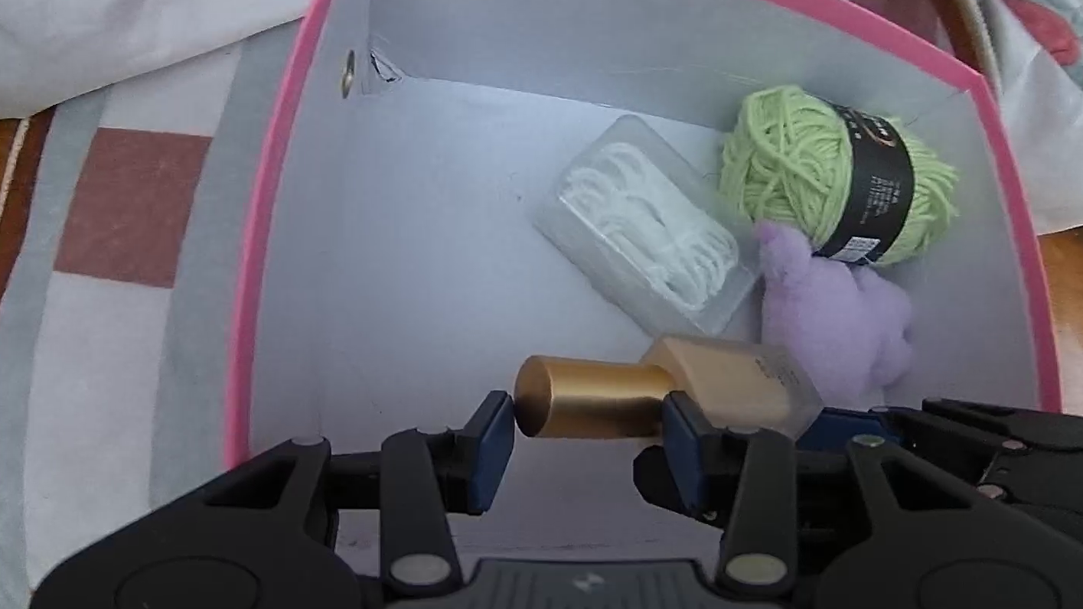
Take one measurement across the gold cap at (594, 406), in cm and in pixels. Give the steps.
True size ~ 2.0 cm
Edges: (592, 438), (598, 362)
Apparent size = sqrt((598 - 592)**2 + (438 - 362)**2) = 76 px
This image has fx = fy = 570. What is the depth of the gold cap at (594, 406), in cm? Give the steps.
Depth = focal length * true size / apparent size = 570 * 2.0 / 76 = 15.0 cm
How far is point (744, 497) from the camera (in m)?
0.074
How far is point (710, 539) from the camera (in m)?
0.221
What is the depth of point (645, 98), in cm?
25.9
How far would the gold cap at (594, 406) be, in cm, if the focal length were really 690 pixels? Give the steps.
Depth = focal length * true size / apparent size = 690 * 2.0 / 76 = 18.2 cm
